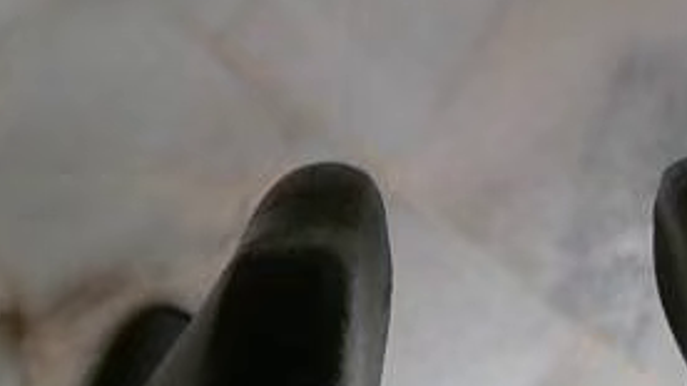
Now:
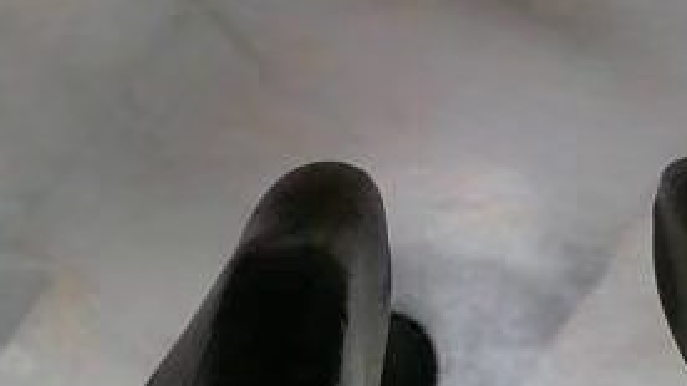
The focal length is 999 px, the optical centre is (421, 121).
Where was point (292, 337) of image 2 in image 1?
on the gripper
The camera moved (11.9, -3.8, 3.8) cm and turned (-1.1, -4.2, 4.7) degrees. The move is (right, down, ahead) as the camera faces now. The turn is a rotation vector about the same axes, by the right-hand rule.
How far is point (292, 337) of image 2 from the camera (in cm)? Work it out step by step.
Match in image 1: it moves with the camera, so can't triangulate
Estimated depth: about 6.5 cm
